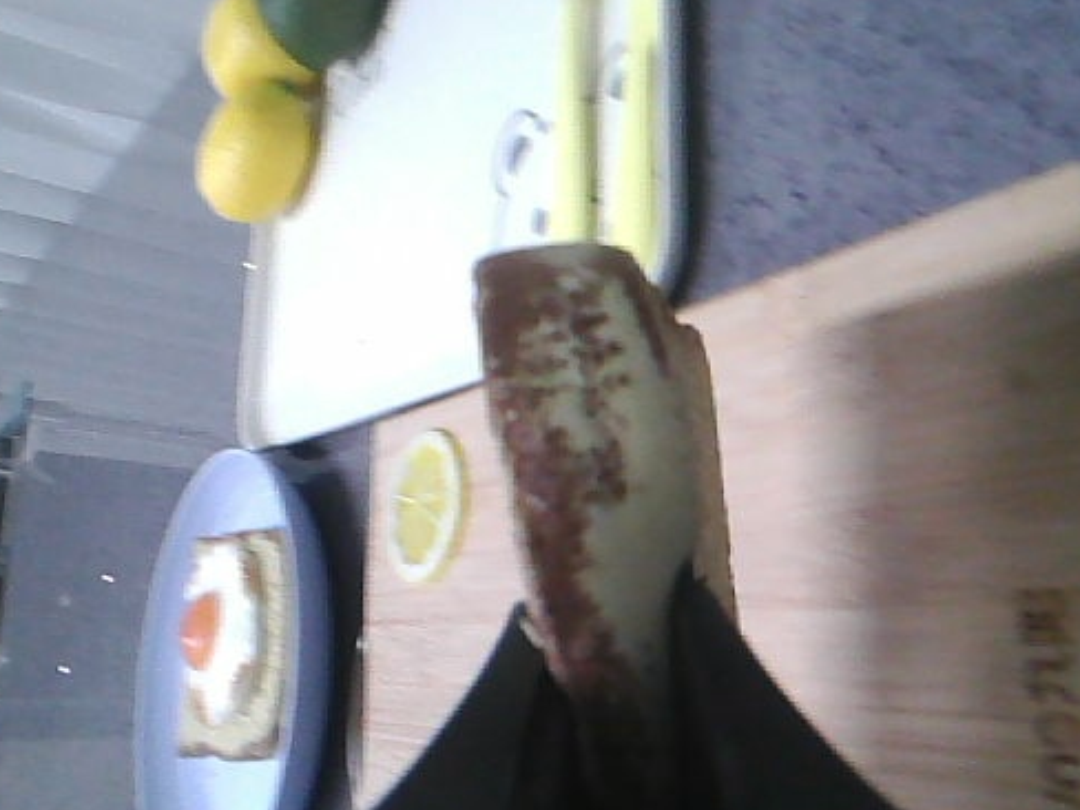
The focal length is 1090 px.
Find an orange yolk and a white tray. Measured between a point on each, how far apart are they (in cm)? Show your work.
Orange yolk: at (202, 616), depth ≈ 54.6 cm
White tray: at (430, 182), depth ≈ 50.1 cm
Gap across the image ≈ 24.1 cm
Depth gap = 54.6 − 50.1 = 4.5 cm
Straight-line distance = √(gap across the image² + depth gap²) = √(24.1² + 4.5²) = 24.5 cm
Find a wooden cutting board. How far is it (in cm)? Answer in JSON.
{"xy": [966, 587], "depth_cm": 22.9}
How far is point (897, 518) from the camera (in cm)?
24.6
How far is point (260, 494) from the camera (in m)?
0.567
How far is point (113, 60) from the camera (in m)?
0.874
